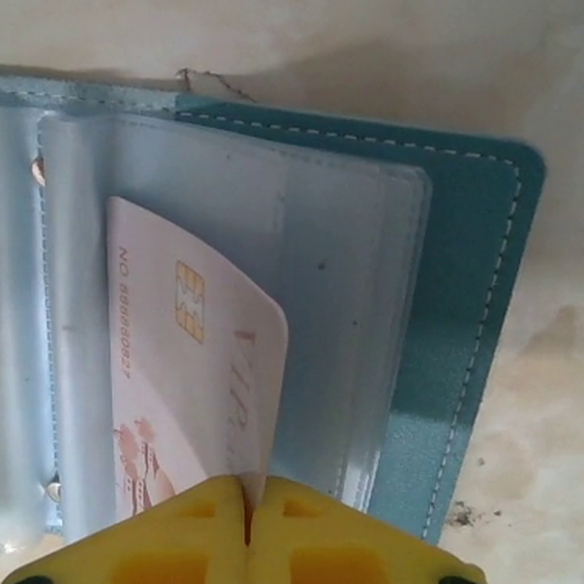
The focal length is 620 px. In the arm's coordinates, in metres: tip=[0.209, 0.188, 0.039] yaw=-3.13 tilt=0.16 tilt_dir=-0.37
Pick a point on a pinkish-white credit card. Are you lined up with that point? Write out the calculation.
Pinkish-white credit card: at (200, 366)
Where the gripper would land: (268, 406)
Gap right in the image ≈ -0.010 m
Gap up in the image ≈ 0.017 m
Image right, in the arm's axes = (cos(yaw), sin(yaw)) = (cos(-3.13), sin(-3.13)) = (-1.000, -0.012)
Image up, in the arm's axes = (-sin(yaw), cos(yaw)) = (0.012, -1.000)
Move = gap right × image right + gap up × image up = -0.010 × (-1.000, -0.012) + 0.017 × (0.012, -1.000) = (0.010, -0.017) m
New position = tip + move = (0.209, 0.188) + (0.010, -0.017) = (0.219, 0.171) m
Length of the move = √(0.010² + (-0.017)²) = 0.01972 m
Lined up (within 0.02 m)? 0.01972 < 0.02, so yes
